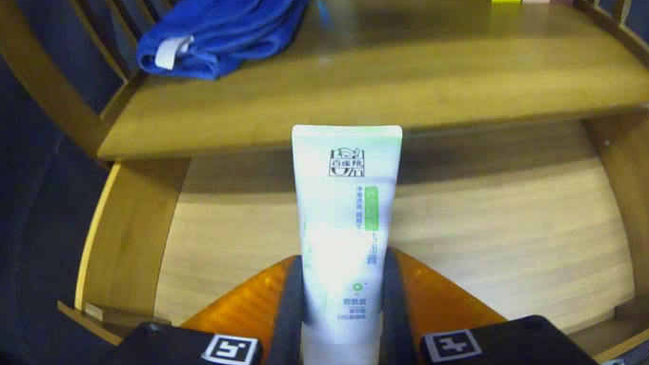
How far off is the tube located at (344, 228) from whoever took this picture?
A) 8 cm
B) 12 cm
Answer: B
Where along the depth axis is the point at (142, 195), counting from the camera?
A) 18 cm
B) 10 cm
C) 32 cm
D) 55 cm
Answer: C
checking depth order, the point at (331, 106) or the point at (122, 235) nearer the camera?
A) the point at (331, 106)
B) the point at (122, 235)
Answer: A
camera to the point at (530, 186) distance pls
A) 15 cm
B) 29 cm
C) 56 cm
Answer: B
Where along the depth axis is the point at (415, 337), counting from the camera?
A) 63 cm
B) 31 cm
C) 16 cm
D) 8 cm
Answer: D
